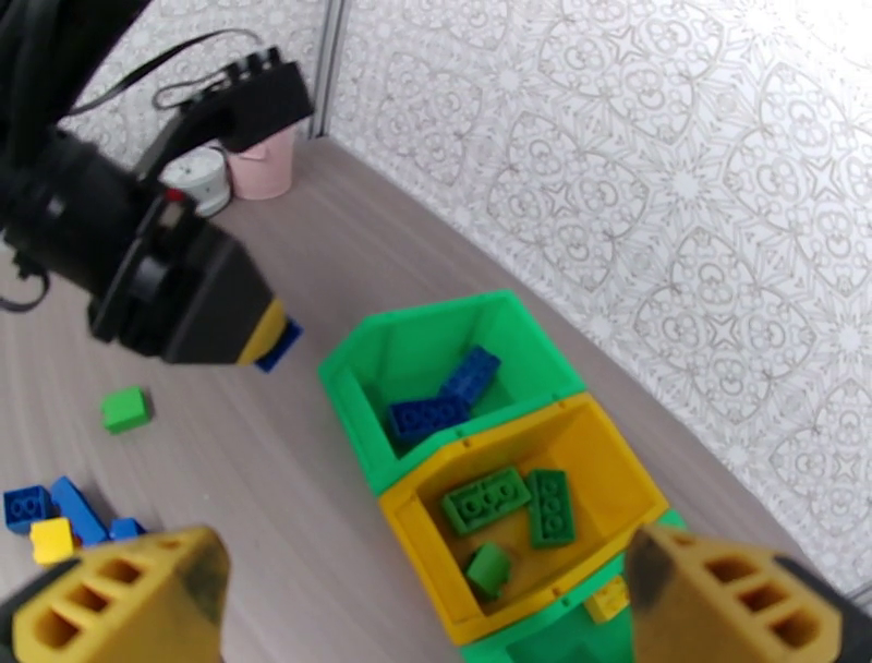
Reading the scene left to right like a line of text, which comes first, the yellow brick at (604, 606) or the blue brick at (68, 498)?

the blue brick

If the robot exchanged the positions of the blue brick at (68, 498) and the yellow brick at (604, 606), would the yellow brick at (604, 606) appear on the right or left of the blue brick at (68, 498)?

left

